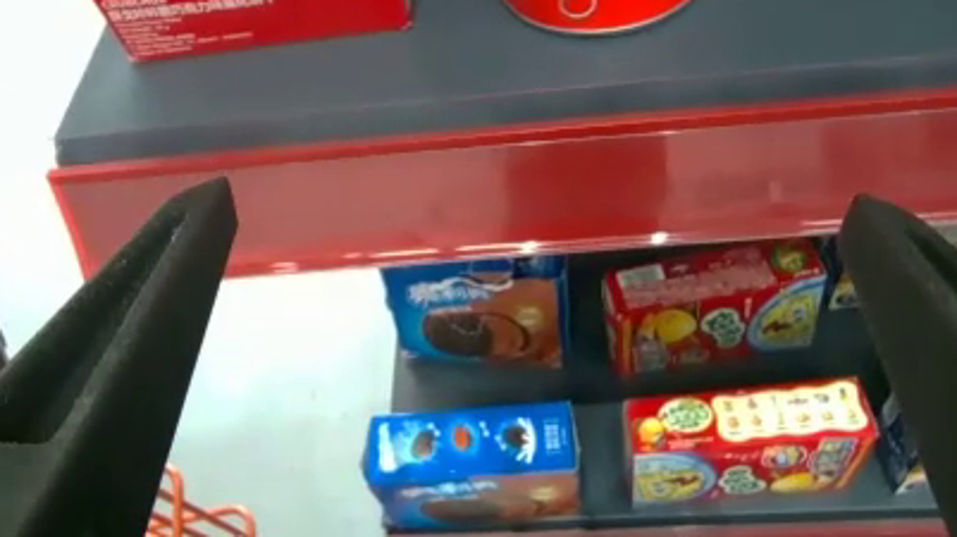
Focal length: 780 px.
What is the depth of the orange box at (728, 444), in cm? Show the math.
Actual span ≈ 15.1 cm
Endpoints: (631, 454), (873, 430)
Apparent span = sqrt((873 - 631)^2 + (454 - 430)^2) = 243 px
Distance = focal length * actual span / apparent span = 780 * 15.1 / 243 = 48.5 cm
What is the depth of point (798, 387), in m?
0.501
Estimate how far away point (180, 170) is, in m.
0.238
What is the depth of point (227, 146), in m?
0.240
